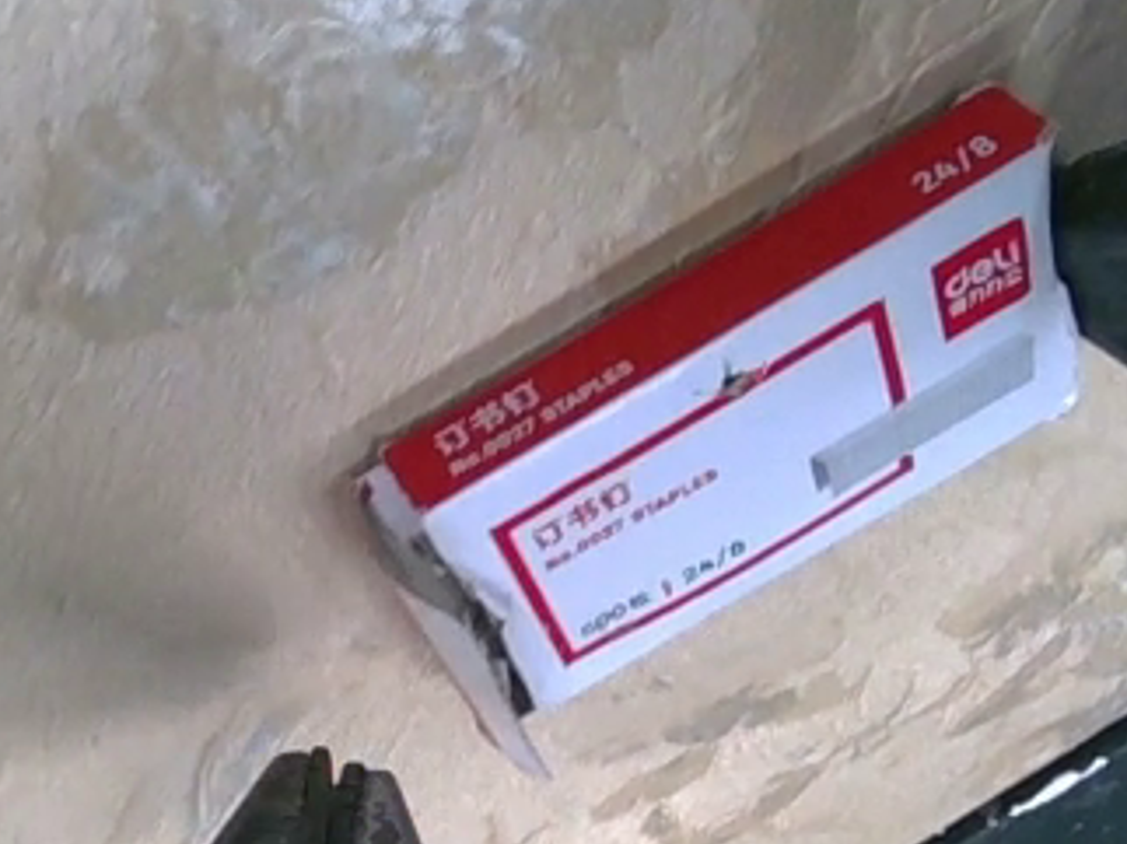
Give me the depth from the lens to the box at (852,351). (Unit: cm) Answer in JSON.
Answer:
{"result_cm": 14.4}
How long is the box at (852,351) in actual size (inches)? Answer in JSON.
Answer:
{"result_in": 2.9}
